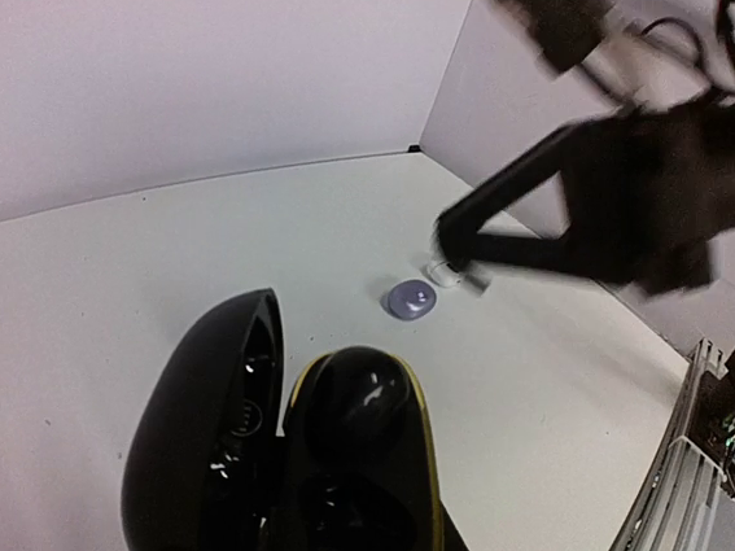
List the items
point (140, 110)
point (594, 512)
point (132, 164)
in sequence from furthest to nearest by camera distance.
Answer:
point (132, 164) → point (140, 110) → point (594, 512)

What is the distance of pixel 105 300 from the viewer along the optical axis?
40.4 cm

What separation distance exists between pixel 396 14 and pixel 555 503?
30.51 inches

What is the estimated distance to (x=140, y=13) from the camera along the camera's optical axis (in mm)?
426

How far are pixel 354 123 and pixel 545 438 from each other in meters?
0.651

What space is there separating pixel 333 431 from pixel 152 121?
0.601 meters

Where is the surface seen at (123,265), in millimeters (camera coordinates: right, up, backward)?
(-277, 12, -449)

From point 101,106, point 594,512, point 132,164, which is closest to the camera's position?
point 594,512

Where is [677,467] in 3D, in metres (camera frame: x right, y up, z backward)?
(0.390, -0.241, -0.424)

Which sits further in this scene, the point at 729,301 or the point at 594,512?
the point at 729,301

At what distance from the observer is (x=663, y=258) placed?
138mm

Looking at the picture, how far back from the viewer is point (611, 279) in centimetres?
15.1

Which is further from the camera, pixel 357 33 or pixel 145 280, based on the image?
pixel 357 33

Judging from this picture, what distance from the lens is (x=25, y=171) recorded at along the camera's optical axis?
1.450 ft

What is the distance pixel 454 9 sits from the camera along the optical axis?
0.778 metres

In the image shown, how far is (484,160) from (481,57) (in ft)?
0.723

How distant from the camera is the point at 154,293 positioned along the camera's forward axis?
0.432m

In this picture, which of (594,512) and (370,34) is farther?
(370,34)

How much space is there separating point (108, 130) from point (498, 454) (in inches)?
24.07

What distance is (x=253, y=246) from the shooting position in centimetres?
54.0

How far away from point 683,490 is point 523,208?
1.996ft

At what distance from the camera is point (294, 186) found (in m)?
0.686

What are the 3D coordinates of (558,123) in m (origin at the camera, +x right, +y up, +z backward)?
(0.366, 0.290, -0.759)
